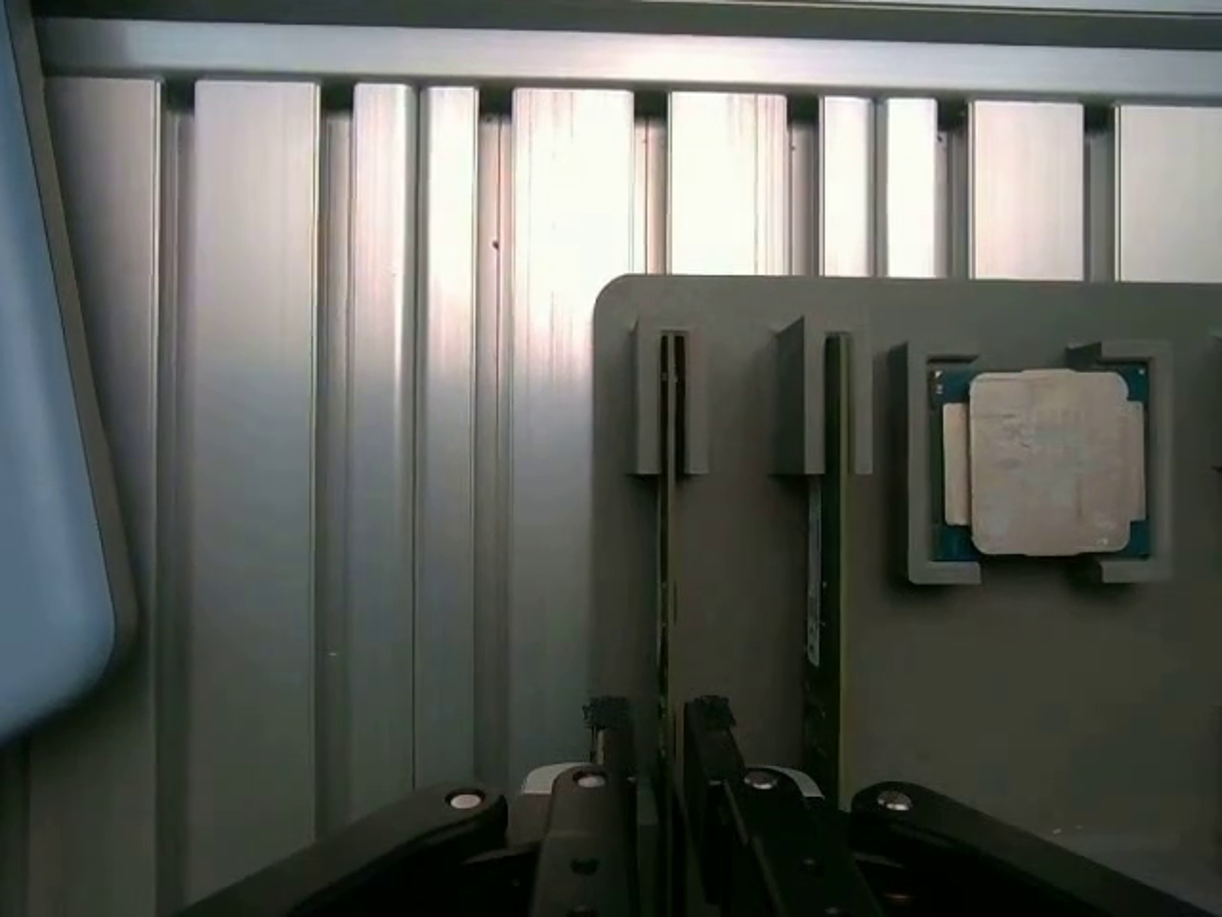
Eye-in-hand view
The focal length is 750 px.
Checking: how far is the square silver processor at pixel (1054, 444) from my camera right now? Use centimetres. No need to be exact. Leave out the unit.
17
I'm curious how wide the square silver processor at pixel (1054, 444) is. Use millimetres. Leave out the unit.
48
